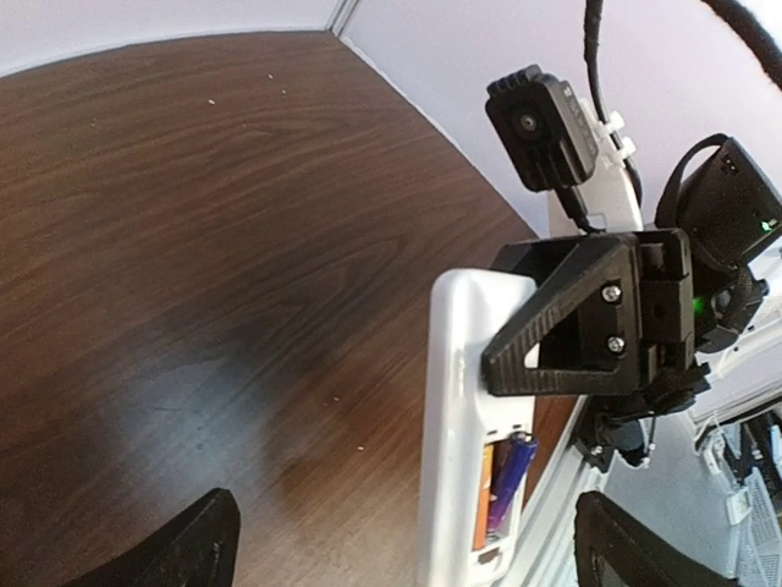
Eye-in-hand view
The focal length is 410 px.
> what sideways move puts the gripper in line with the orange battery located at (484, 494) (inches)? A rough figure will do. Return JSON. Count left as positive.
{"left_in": -1}
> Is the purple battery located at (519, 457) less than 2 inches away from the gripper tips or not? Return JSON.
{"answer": false}
